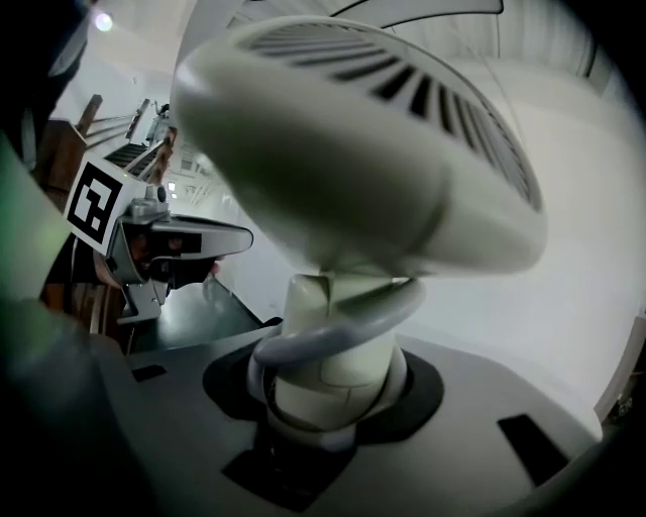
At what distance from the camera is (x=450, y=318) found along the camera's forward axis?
1.674 feet

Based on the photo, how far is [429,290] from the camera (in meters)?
0.586

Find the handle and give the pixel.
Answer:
(329, 353)

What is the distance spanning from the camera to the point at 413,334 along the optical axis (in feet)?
1.979
